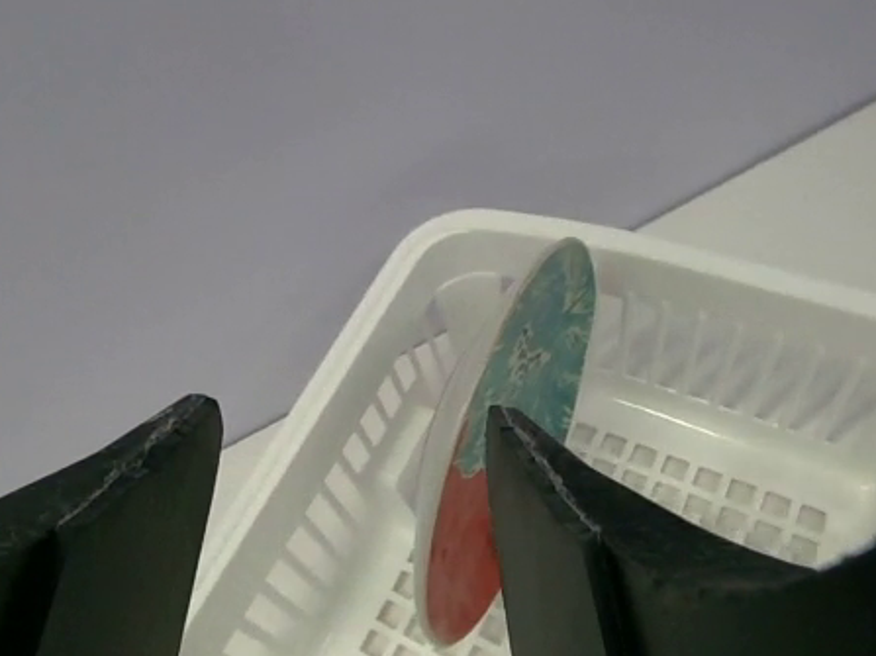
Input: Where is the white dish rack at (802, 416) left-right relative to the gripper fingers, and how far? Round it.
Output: The side offset from the fingertips to the white dish rack works out to 25 centimetres to the right.
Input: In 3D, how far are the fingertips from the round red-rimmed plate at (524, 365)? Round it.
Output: The gap between the jaw tips and the round red-rimmed plate is about 27 centimetres.
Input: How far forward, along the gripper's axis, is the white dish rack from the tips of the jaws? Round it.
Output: In the pointing direction, the distance still to close between the jaws and the white dish rack is 16 centimetres.
